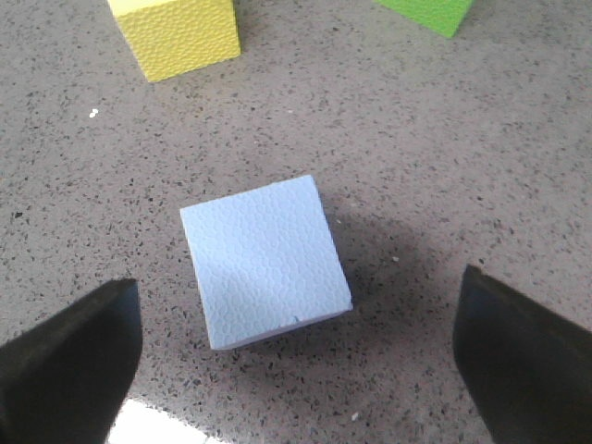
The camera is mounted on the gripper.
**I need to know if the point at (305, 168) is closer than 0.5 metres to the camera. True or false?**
True.

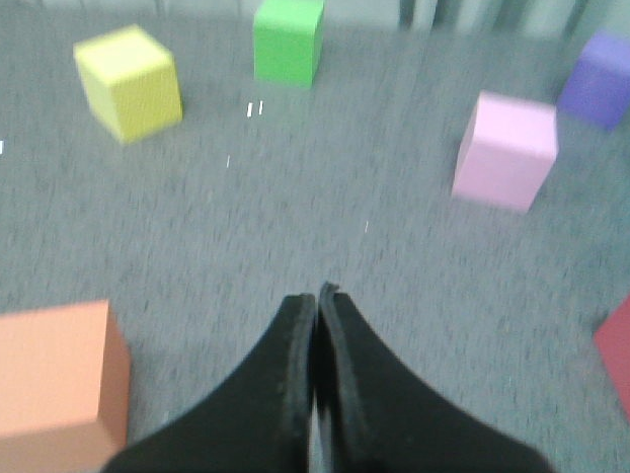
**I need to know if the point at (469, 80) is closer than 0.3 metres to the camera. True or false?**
False.

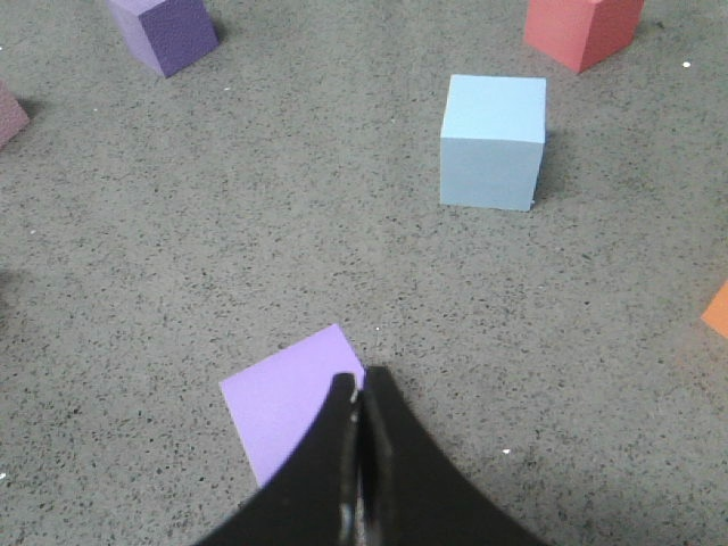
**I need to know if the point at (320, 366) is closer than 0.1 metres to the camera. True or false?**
False.

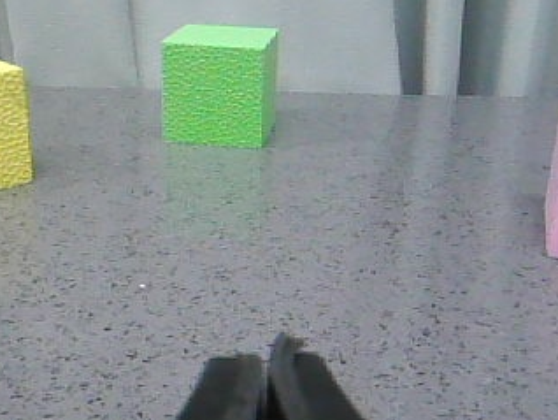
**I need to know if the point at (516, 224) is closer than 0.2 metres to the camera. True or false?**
False.

